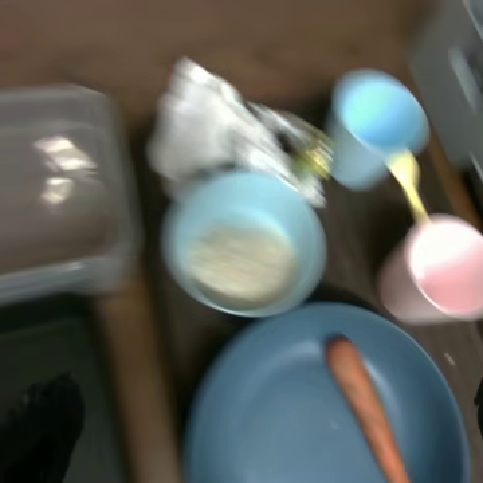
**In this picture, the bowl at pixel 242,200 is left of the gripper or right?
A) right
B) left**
B)

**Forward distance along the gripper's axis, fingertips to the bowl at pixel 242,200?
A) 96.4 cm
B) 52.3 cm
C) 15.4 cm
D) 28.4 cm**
D)

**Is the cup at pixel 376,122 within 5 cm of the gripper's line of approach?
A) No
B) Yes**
A)

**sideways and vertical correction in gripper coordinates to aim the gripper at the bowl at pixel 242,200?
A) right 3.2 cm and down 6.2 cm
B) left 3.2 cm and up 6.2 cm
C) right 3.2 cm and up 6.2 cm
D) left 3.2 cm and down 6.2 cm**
D)

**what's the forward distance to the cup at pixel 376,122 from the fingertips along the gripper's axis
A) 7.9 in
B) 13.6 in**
B)

